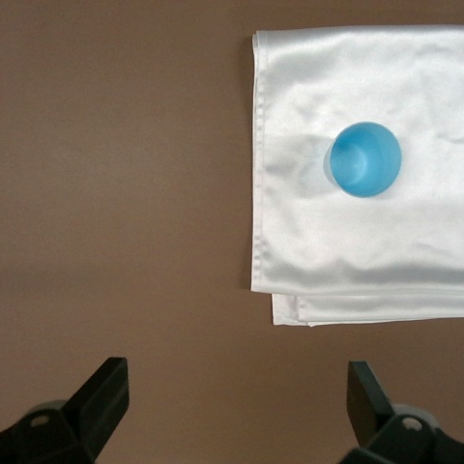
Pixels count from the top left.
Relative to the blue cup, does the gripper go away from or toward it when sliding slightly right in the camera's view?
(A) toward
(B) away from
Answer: (A) toward
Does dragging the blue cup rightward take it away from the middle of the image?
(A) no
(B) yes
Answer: (B) yes
